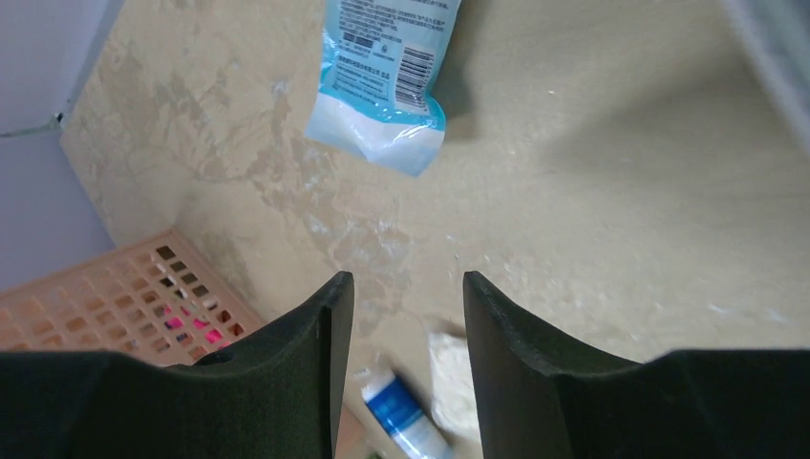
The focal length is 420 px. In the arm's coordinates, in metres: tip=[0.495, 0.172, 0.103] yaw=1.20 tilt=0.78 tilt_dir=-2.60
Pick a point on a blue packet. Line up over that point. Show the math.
Blue packet: at (387, 76)
Spot straight below the gripper: (516, 206)
Offset right in the picture ≈ -0.060 m
Offset up in the picture ≈ 0.061 m
Picture right, in the arm's axes = (cos(yaw), sin(yaw)) = (cos(1.20), sin(1.20)) = (0.362, 0.932)
Picture up, in the arm's axes = (-sin(yaw), cos(yaw)) = (-0.932, 0.362)
Move = offset right · picture right + offset up · picture up = -0.060 · (0.362, 0.932) + 0.061 · (-0.932, 0.362) = (-0.079, -0.034) m
New position = tip + move = (0.495, 0.172) + (-0.079, -0.034) = (0.416, 0.138) m
Length of the move = √((-0.079)² + (-0.034)²) = 0.086 m
Lined up before the move (within 0.02 m)? 0.086 ≥ 0.02, so no
